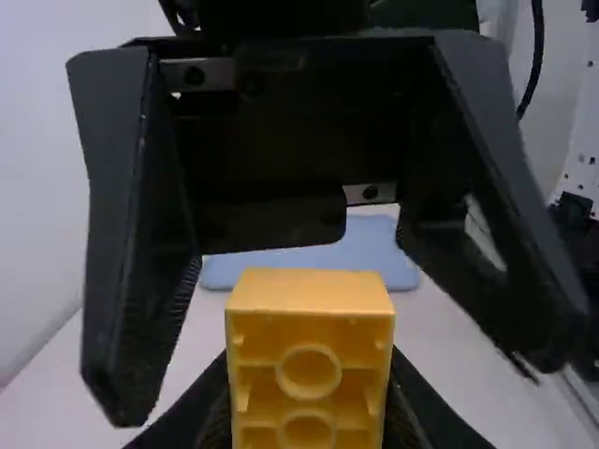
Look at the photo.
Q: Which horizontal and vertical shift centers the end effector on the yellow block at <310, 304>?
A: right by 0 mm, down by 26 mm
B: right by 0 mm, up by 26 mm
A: B
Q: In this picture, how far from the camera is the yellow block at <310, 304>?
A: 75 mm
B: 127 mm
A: A
